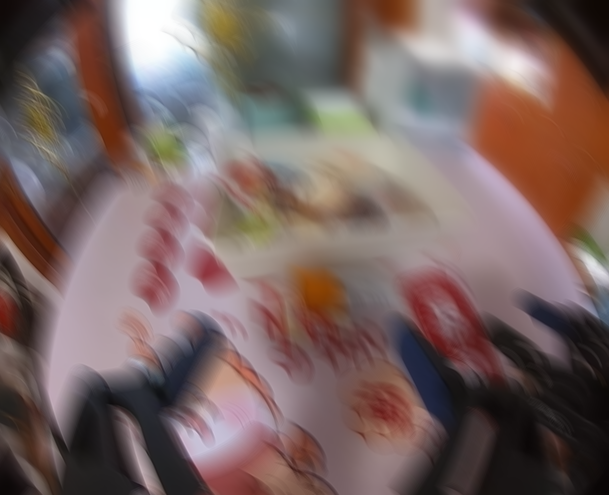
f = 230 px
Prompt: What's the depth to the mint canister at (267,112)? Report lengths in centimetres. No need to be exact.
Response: 42

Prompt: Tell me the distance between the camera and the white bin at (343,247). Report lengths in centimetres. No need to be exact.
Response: 24

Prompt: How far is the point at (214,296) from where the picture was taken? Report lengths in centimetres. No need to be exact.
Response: 27

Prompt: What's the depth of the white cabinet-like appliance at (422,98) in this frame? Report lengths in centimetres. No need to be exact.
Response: 37

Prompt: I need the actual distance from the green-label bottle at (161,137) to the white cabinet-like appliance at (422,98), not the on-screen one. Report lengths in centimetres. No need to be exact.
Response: 58

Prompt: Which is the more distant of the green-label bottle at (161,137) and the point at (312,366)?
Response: green-label bottle at (161,137)

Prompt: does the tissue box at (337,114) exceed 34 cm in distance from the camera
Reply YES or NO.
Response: YES

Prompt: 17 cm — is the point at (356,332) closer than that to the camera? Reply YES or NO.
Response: NO

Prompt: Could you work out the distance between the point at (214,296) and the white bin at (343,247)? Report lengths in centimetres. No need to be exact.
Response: 17

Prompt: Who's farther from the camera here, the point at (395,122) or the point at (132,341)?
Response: point at (395,122)

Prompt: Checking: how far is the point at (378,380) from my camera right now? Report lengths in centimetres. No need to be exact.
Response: 21

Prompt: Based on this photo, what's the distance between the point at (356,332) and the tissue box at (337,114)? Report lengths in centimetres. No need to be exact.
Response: 46

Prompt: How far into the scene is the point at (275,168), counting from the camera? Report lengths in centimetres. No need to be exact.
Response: 40

